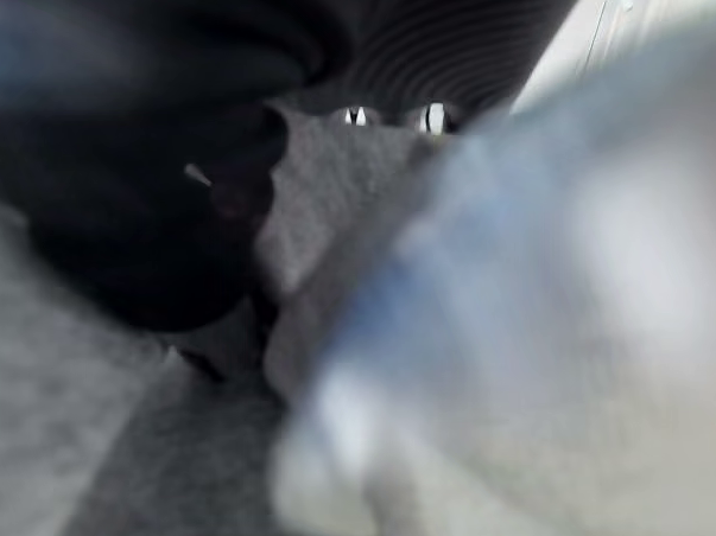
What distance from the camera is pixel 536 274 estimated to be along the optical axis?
0.227 feet

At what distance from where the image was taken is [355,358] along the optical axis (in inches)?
2.61

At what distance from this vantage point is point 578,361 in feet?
0.229

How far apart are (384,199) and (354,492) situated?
0.177 feet

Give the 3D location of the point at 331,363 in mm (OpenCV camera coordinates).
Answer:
(-5, 17, 66)

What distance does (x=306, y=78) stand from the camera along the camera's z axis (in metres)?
0.075

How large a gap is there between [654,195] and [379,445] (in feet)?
0.210

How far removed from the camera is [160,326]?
0.070m

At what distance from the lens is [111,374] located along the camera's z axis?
0.059 meters

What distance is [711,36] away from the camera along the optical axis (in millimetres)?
78

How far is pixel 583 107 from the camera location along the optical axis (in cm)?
7.1

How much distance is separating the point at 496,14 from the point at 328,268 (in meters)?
0.069

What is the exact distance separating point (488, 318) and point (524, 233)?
0.054 ft

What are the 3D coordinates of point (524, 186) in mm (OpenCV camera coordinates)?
(30, -14, 70)
